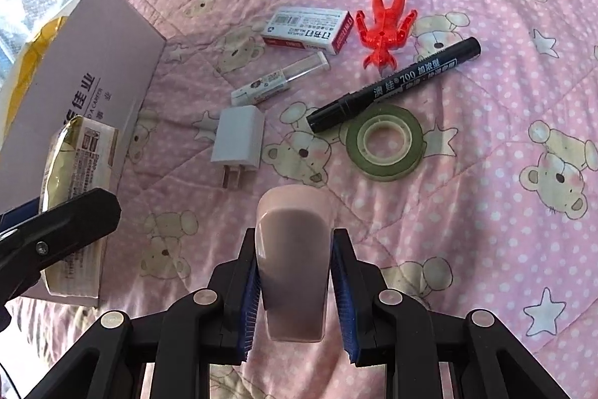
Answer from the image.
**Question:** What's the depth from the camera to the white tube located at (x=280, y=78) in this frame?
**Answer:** approx. 22.7 cm

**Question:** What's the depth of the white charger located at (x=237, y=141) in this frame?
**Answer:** approx. 20.7 cm

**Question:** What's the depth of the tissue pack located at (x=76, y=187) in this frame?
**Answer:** approx. 10.0 cm

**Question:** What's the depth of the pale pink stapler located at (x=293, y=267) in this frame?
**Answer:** approx. 9.2 cm

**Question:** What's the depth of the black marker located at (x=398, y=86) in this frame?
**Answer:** approx. 19.0 cm

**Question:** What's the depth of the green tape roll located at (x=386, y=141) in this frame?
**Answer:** approx. 18.5 cm

